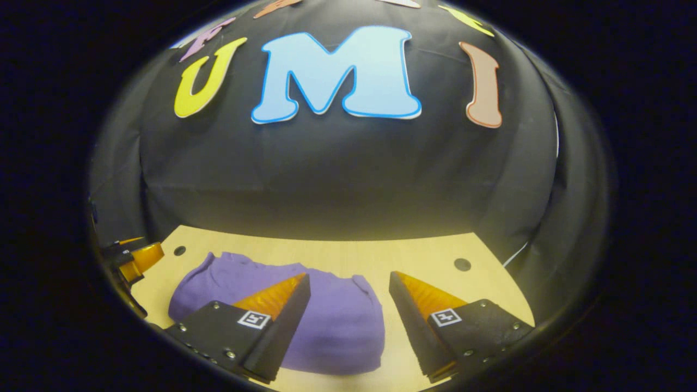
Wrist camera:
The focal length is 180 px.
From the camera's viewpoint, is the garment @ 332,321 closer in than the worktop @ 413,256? yes
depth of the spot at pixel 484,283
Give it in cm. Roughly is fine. 28 centimeters
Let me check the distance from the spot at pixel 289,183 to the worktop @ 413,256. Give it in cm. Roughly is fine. 36 centimeters
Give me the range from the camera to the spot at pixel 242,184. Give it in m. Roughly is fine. 0.38 meters
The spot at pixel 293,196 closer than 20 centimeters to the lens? no
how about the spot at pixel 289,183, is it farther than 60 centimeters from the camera no
